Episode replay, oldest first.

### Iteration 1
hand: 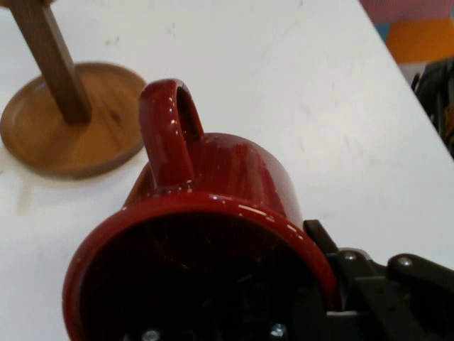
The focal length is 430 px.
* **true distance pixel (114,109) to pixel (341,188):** 23.3 cm
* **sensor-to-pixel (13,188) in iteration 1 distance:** 39.1 cm
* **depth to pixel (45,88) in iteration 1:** 44.2 cm

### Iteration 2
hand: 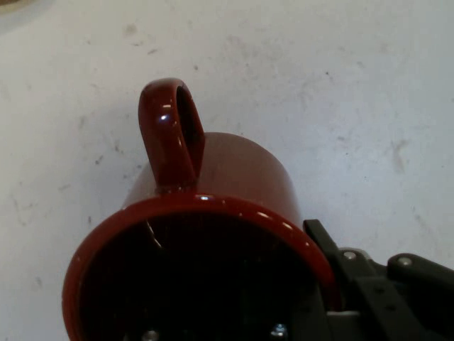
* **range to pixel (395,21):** 28.3 cm
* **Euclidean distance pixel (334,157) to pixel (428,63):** 8.4 cm
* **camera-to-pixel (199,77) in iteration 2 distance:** 30.1 cm
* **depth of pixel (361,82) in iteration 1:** 44.9 cm
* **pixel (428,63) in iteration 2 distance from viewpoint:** 27.4 cm
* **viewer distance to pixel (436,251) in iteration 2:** 25.0 cm
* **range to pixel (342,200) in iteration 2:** 26.6 cm
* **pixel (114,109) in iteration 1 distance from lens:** 43.0 cm
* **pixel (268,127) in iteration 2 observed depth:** 28.4 cm
